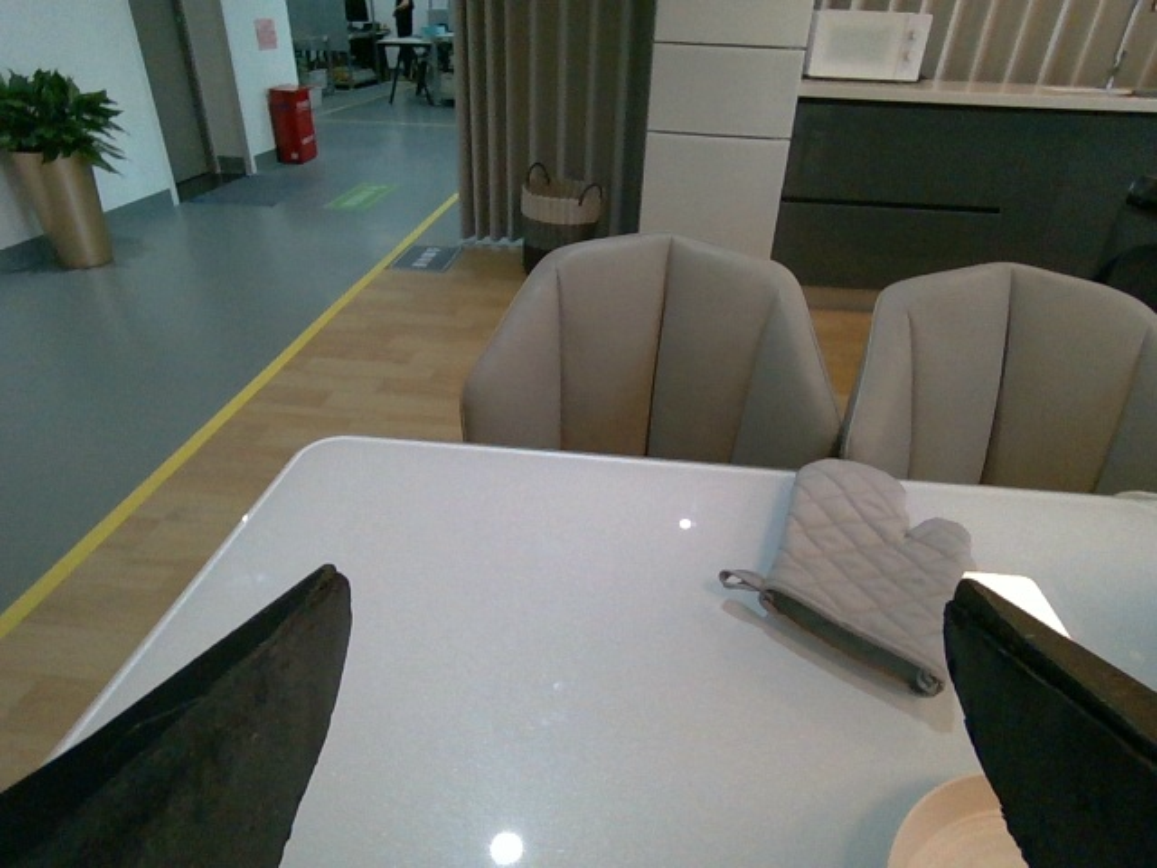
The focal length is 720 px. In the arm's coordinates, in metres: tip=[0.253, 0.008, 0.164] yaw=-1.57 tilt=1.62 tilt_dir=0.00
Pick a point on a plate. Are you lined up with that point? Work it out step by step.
Plate: pixel (953, 830)
Going straight down, the gripper lands: below the image
Error right in the image ≈ 0.222 m
Error up in the image ≈ 0.186 m
Image right, in the arm's axes = (cos(yaw), sin(yaw)) = (cos(-1.57), sin(-1.57)) = (0.001, -1.000)
Image up, in the arm's axes = (-sin(yaw), cos(yaw)) = (1.000, 0.001)
Move = error right · image right + error up · image up = 0.222 · (0.001, -1.000) + 0.186 · (1.000, 0.001) = (0.186, -0.222) m
Target = tip + move = (0.253, 0.008) + (0.186, -0.222) = (0.439, -0.214) m
Length of the move = √(0.186² + (-0.222)²) = 0.290 m
Lined up (within 0.02 m)? 0.290 ≥ 0.02, so no
